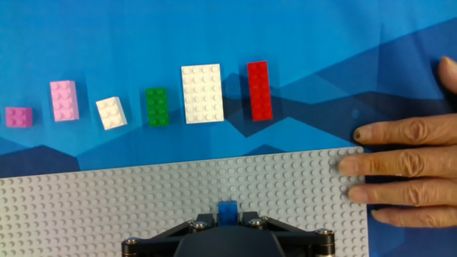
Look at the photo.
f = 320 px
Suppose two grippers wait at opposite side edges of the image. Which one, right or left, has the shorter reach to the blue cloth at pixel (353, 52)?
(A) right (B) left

A

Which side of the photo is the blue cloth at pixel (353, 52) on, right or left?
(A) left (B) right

B

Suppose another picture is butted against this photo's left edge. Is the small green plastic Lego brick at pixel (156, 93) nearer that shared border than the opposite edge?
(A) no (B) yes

B

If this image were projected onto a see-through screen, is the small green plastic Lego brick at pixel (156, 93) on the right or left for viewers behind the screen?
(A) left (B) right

B

